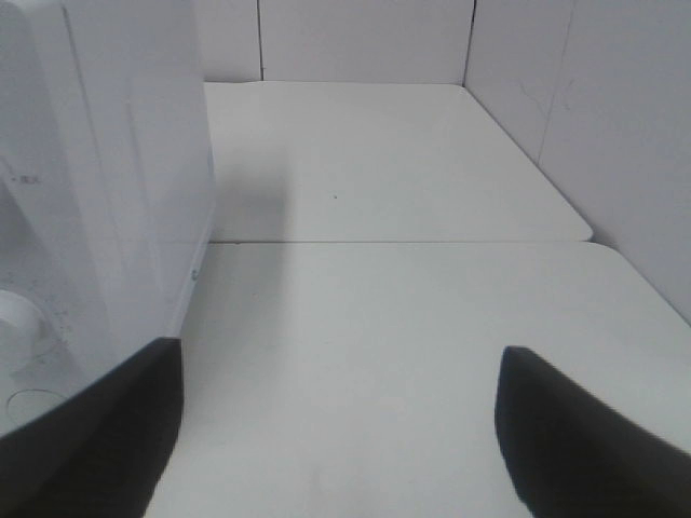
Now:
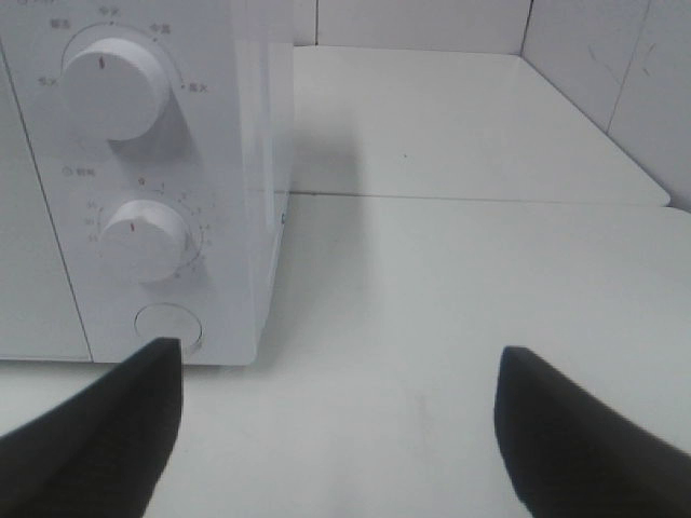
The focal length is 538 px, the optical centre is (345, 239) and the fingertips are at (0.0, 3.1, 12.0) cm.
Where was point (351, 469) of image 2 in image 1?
out of view
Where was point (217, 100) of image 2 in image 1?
[52, 190]
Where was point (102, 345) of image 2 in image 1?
out of view
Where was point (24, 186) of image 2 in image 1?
out of view
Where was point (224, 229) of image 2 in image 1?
[82, 313]
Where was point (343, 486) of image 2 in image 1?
out of view
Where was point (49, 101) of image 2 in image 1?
out of view
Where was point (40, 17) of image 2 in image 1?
out of view
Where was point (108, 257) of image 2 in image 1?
out of view
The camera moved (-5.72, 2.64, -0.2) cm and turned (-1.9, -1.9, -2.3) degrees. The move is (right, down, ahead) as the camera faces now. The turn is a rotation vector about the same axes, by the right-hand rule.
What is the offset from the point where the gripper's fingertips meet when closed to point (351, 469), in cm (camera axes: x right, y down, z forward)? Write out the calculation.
Match in image 1: out of view, so can't triangulate
Depth ≈ 27.8 cm
Right of the camera = (x - centre x) * depth / focal length = (351 - 345) * 27.8 / 538 = 0.3 cm
Down from the camera = (y - centre y) * depth / focal length = (469 - 239) * 27.8 / 538 = 11.9 cm
Offset = (right, down, depth) - fingertips = (0.3, 11.9, 27.8) - (0.0, 3.1, 12.0) = (0.3, 8.8, 15.8) cm
Would closing now pinch that exact spot? no
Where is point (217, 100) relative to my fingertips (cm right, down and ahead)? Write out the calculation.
Match in image 1: (52, 190)
Lens distortion: small
Without the rotation = (52, 190) rotated by (1.9, 1.9, 2.3) degrees = (76, 162)
Disparity in x = 76 - 217 = -141 px
Pixels from centre = 76 - 345 = -269 px
Depth = (focal length * move right - pixels from centre * move ahead) / disparity = (538 * (-5.72) - (-269) * (-0.2)) / (-141) = (-3077.36 - 53.8) / (-141) = -3131.16 / (-141) = 22.2 cm
Right of the camera = (x - centre x) * depth / focal length = (217 - 345) * 22.2 / 538 = -5.3 cm
Down from the camera = (y - centre y) * depth / focal length = (100 - 239) * 22.2 / 538 = -5.7 cm
Offset = (right, down, depth) - fingertips = (-5.3, -5.7, 22.2) - (0.0, 3.1, 12.0) = (-5.3, -8.8, 10.2) cm
Would closing now pinch that exact spot? no
